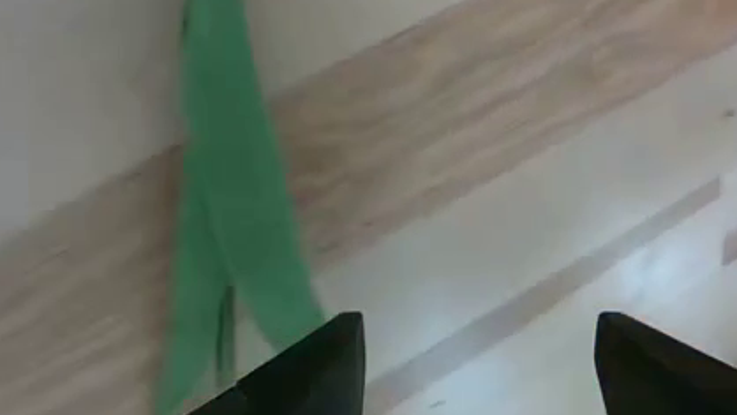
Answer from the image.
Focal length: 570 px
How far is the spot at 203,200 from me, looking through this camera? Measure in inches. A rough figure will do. ~5 inches
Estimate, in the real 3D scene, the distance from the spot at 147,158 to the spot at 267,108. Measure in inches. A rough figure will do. ~1 inch
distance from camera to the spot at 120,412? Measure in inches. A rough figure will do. ~6 inches
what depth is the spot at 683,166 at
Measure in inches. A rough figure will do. ~7 inches
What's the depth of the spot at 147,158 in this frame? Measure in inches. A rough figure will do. ~5 inches
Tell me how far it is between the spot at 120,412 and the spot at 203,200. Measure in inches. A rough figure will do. ~3 inches
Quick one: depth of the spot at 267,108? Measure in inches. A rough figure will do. ~5 inches
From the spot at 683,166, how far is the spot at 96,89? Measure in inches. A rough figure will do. ~6 inches
